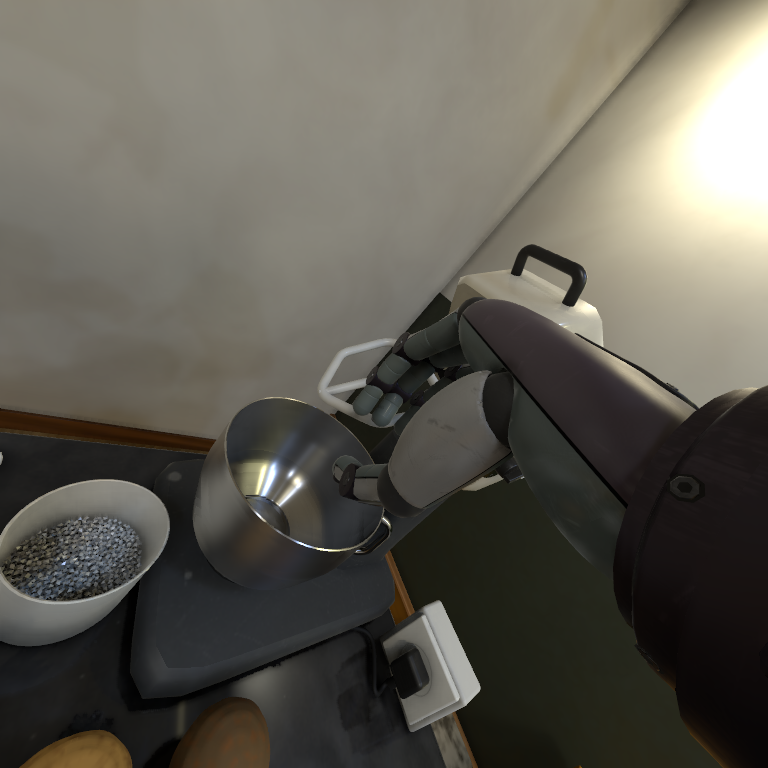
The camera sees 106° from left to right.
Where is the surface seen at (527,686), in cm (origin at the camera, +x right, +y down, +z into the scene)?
(36.7, 77.3, 73.7)

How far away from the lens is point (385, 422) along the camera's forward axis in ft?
0.65

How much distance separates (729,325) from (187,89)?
138.0cm

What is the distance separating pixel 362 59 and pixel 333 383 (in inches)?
43.64

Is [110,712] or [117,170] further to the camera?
[117,170]

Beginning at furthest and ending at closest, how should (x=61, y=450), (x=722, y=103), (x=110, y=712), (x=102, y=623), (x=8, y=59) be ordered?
(x=722, y=103), (x=8, y=59), (x=61, y=450), (x=102, y=623), (x=110, y=712)

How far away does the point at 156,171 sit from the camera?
2.374 feet

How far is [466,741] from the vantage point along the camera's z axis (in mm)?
784

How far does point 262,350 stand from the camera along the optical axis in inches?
45.94

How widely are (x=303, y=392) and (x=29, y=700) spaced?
1.21 m

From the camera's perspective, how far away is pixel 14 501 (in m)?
0.28

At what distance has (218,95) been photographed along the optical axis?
0.68 meters

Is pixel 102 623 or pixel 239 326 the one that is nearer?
pixel 102 623

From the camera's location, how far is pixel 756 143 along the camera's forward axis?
0.75m

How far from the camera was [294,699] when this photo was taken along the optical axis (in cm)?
31.3

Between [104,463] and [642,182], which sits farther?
[642,182]

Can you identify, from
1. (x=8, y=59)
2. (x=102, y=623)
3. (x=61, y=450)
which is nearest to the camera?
(x=102, y=623)

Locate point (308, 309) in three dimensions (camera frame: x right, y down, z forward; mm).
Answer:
(-297, -293, 1132)

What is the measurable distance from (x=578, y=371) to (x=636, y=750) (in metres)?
1.04

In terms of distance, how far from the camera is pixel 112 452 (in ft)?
1.23

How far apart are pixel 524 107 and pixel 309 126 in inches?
29.11

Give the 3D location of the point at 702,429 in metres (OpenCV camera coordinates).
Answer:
(0.051, 0.007, 0.046)

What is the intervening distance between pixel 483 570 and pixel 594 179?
136.1cm
